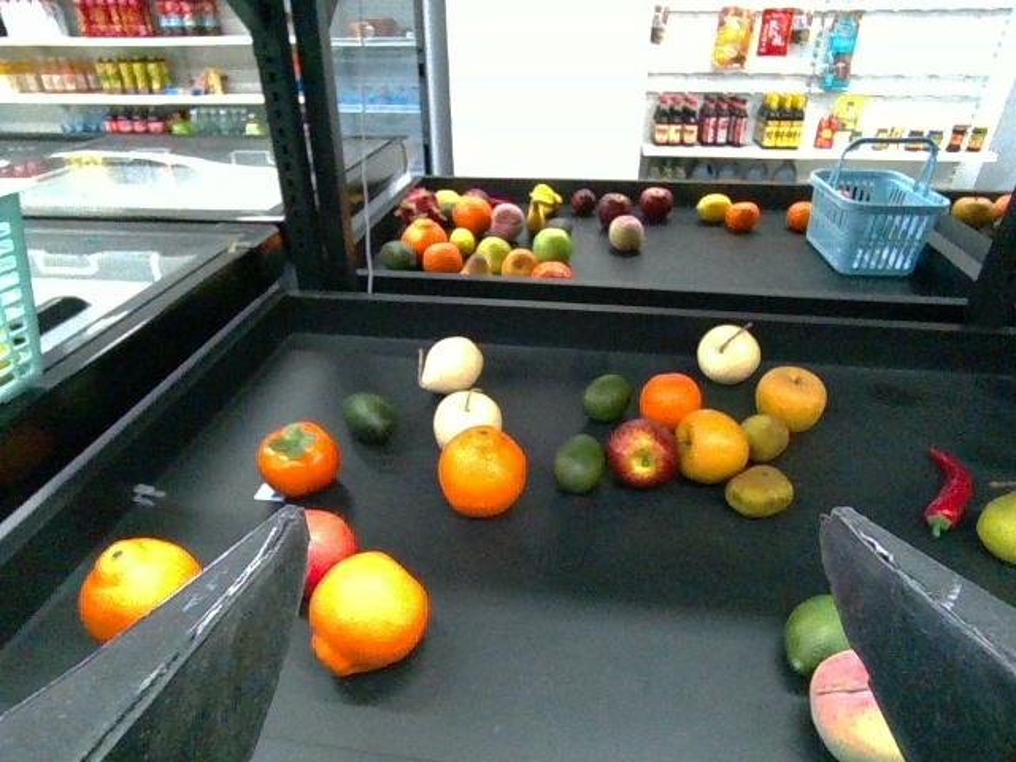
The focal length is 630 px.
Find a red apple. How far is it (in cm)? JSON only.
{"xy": [643, 453], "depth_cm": 72.5}
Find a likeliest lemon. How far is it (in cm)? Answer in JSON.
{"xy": [713, 446], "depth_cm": 72.9}
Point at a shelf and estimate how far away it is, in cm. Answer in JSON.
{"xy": [635, 637], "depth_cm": 57.7}
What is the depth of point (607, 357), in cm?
105.3
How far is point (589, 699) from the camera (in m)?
0.53
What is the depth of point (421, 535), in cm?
68.7
